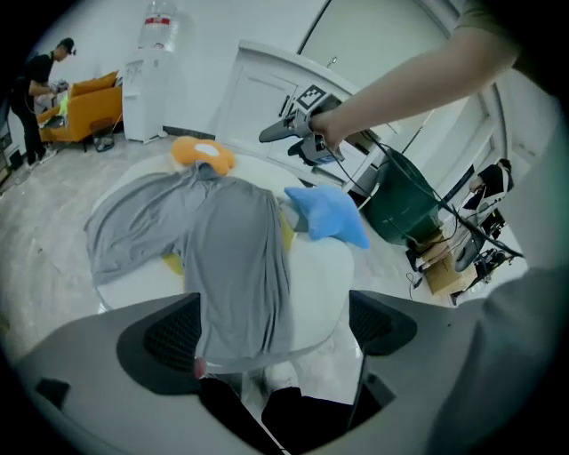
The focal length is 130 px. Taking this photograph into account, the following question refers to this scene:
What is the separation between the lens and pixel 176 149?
39.9 cm

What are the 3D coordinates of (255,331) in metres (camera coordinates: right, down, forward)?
(-0.051, 0.193, 0.216)

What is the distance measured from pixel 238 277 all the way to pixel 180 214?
217 millimetres

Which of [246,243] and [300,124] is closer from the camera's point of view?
[300,124]

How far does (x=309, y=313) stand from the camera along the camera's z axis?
26.1cm

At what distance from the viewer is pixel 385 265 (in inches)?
37.15

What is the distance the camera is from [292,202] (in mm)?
529

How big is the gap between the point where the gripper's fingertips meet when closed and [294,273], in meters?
0.208

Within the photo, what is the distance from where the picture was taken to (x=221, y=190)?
1.271ft

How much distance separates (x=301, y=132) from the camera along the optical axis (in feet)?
0.761

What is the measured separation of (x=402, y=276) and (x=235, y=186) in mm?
1472

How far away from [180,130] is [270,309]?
1646 millimetres

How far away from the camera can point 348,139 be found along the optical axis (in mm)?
750

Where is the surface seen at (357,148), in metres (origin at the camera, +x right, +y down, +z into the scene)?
(0.476, -0.511, 0.707)

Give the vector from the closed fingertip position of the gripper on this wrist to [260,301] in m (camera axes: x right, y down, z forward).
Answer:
(-0.053, 0.093, 0.141)

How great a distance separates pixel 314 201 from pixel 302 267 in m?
0.220

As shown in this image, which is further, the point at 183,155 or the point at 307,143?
the point at 183,155

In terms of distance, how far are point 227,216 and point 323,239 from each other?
11.62 inches

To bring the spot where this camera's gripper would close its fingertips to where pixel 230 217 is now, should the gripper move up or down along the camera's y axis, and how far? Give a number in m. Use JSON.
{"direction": "up", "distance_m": 0.086}

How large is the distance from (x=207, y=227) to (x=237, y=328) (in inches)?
9.29

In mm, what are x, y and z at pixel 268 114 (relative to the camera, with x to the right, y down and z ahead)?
(-77, -617, 584)

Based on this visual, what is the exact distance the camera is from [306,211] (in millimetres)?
439

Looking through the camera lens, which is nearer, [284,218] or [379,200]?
[284,218]

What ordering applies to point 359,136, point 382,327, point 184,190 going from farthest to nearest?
point 359,136 → point 184,190 → point 382,327

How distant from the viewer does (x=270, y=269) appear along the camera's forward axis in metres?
0.300

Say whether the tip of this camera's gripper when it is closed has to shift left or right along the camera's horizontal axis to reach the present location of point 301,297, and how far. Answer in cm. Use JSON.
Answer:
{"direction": "right", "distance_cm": 3.5}

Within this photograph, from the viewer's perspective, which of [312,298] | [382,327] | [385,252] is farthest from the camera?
[385,252]
